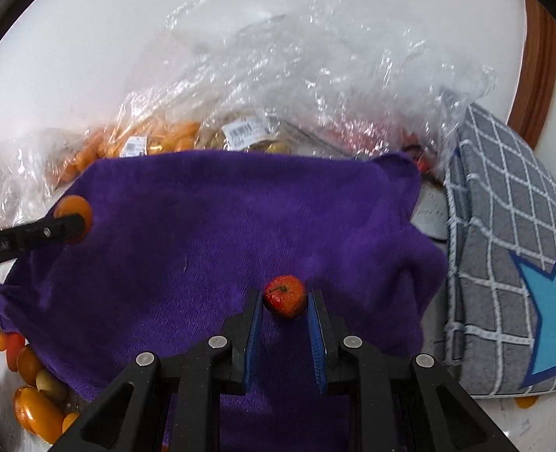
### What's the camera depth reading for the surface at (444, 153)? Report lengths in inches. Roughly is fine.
7 inches

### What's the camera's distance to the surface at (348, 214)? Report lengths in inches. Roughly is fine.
7 inches

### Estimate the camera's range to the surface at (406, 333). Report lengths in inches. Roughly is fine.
4 inches

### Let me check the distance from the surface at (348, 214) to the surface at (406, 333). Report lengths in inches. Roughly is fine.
4 inches

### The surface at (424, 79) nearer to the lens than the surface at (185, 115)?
yes

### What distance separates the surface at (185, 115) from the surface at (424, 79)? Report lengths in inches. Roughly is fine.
11 inches

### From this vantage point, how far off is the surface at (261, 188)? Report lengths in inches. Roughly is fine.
8 inches

